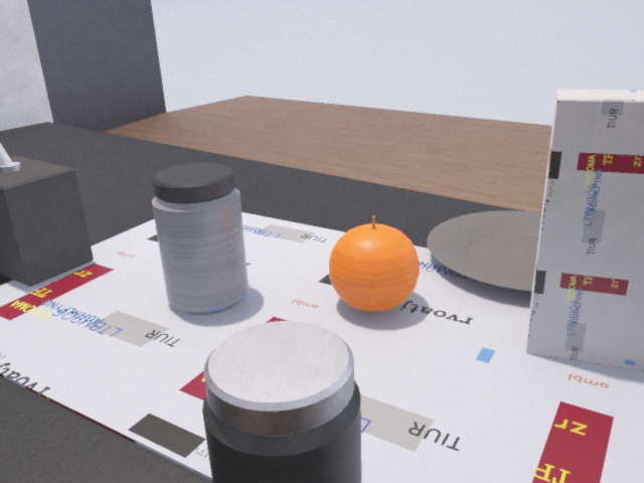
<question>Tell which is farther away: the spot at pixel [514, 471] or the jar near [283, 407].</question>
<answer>the spot at pixel [514, 471]</answer>
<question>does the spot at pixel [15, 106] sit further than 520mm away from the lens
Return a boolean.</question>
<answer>true</answer>
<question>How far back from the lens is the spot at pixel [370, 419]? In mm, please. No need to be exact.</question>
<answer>347mm</answer>
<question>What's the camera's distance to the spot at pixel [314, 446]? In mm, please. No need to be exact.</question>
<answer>210mm</answer>
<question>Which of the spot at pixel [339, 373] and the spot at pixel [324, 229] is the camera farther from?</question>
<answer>the spot at pixel [324, 229]</answer>
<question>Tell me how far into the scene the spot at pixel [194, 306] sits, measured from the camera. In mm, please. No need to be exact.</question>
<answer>459mm</answer>
